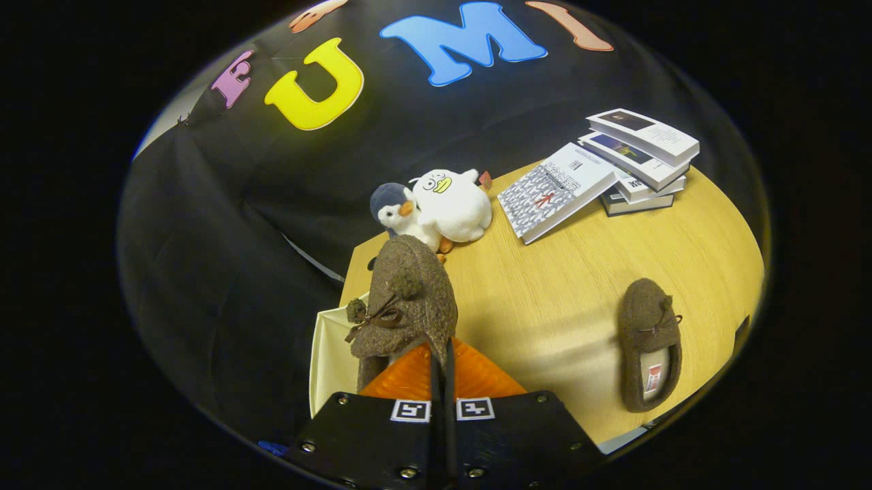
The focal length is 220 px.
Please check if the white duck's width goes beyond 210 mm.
no
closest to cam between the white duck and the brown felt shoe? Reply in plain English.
The brown felt shoe, by the look of it.
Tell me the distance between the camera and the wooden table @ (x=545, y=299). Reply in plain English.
Depth: 345 mm.
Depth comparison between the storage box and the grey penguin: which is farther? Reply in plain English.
Looks like the grey penguin.
